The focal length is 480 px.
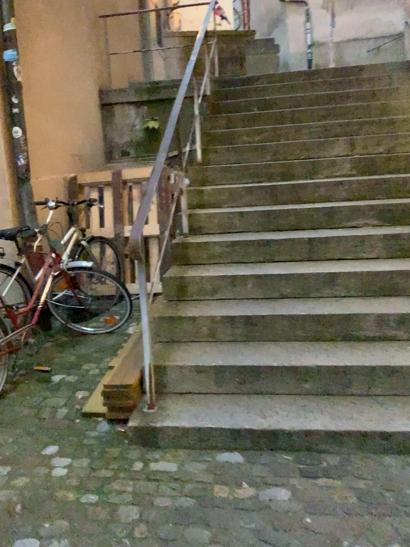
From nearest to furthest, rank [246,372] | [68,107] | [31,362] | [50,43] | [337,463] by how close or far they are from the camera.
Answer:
1. [337,463]
2. [246,372]
3. [31,362]
4. [50,43]
5. [68,107]

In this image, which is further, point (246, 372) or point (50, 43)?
point (50, 43)

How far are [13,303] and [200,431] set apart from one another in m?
1.81

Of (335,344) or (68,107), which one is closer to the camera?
(335,344)

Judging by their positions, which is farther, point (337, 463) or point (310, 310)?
point (310, 310)

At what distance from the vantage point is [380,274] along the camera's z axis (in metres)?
2.97

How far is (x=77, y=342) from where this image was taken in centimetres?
357

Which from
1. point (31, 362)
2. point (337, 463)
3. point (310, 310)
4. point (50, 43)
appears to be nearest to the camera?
point (337, 463)

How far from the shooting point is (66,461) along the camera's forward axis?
2213 mm

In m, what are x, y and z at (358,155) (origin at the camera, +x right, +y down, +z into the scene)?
(1.28, -0.99, 4.05)

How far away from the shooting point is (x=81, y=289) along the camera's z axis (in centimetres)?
353

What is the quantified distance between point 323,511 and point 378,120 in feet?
12.6

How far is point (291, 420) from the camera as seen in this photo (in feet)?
7.42

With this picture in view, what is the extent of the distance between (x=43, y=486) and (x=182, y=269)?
1624 millimetres

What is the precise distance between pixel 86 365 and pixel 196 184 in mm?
1828

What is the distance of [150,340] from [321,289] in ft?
3.49

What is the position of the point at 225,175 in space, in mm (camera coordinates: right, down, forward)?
(181, -853, 4211)

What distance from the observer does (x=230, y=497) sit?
6.33 ft

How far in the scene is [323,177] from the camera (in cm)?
384

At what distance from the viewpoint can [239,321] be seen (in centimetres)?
283

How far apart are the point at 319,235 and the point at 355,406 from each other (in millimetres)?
1374

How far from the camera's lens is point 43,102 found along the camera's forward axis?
13.4 ft

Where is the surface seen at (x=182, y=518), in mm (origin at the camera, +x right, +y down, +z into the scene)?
(-85, 918, 1831)
